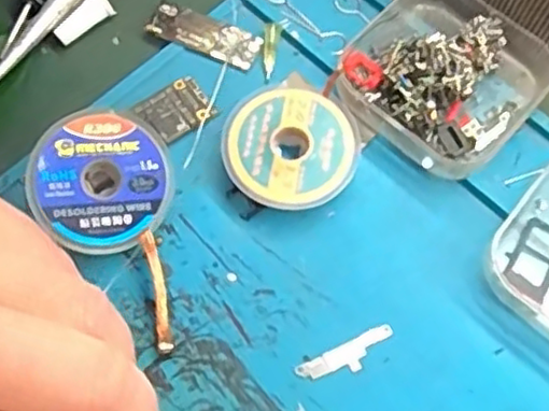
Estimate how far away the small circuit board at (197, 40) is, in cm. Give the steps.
Opposite edges: (152, 14), (258, 56)
True size ≈ 4.3 cm
Size in pixels = √((258 − 152)² + (56 − 14)²) = 114 px
Focal length ≈ 710 px
Distance from the camera = focal length × true size ÷ size in pixels = 710 × 4.3 ÷ 114 = 26.8 cm
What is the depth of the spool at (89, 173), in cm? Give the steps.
Opposite edges: (23, 180), (173, 180)
True size ≈ 4.9 cm
Size in pixels = 173 − 23 = 150 px
Distance from the camera = focal length × true size ÷ size in pixels = 710 × 4.9 ÷ 150 = 23.2 cm
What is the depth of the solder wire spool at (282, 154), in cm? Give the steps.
Opposite edges: (221, 148), (360, 148)
True size ≈ 4.8 cm
Size in pixels = 360 − 221 = 139 px
Distance from the camera = focal length × true size ÷ size in pixels = 710 × 4.8 ÷ 139 = 24.5 cm
